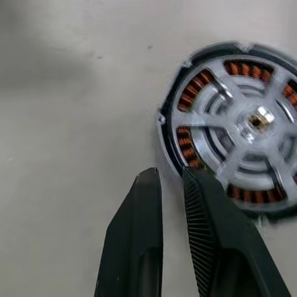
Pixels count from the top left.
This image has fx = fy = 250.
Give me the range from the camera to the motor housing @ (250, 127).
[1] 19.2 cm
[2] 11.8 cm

2

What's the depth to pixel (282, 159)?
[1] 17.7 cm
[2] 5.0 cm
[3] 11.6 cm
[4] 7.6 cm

3

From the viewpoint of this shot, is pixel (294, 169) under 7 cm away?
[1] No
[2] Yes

1

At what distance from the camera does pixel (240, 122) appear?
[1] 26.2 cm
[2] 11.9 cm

2

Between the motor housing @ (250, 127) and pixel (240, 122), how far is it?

0.5 cm.

